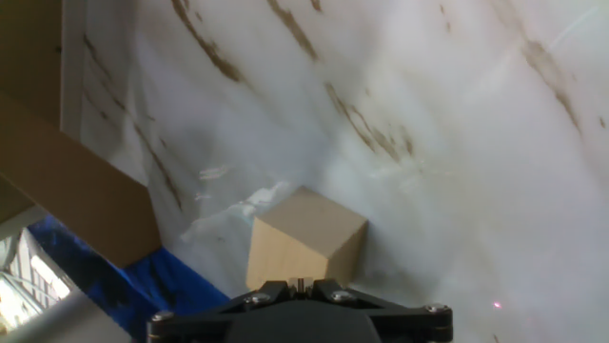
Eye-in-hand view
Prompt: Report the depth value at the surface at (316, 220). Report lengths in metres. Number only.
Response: 0.294

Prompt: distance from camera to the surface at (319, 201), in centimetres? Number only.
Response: 31.5

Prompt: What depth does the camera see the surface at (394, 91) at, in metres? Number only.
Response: 0.266

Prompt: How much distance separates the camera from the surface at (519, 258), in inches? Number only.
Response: 10.0

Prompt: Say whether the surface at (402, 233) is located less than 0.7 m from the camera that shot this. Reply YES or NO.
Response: YES

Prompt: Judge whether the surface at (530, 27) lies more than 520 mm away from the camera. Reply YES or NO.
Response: NO

